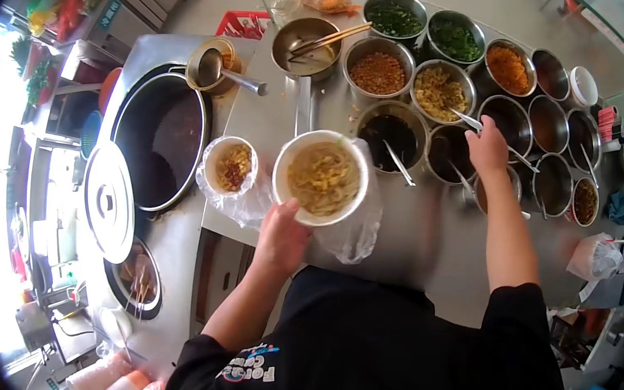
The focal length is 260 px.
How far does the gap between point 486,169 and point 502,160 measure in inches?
1.52

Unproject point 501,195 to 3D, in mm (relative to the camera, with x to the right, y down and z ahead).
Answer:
(301, 3, 335)

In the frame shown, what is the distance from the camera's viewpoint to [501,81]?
50.0cm

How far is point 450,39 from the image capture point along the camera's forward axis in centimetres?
48.4

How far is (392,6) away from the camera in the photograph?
0.502m

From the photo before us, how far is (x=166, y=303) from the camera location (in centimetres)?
69.3

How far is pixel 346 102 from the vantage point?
638 mm

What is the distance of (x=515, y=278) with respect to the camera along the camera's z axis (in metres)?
0.284

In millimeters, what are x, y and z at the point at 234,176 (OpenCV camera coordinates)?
(-168, -38, 540)

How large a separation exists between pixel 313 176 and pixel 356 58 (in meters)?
0.353

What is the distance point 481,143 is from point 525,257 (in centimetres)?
21.5

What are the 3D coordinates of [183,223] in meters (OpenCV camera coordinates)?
(-0.365, 0.080, 0.668)

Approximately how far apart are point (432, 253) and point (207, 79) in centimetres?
83.6

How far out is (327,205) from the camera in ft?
1.256

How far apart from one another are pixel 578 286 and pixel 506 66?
28.94 inches

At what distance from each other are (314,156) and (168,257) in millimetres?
578

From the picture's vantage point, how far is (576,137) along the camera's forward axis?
17.04 inches

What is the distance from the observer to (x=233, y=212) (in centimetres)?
53.1
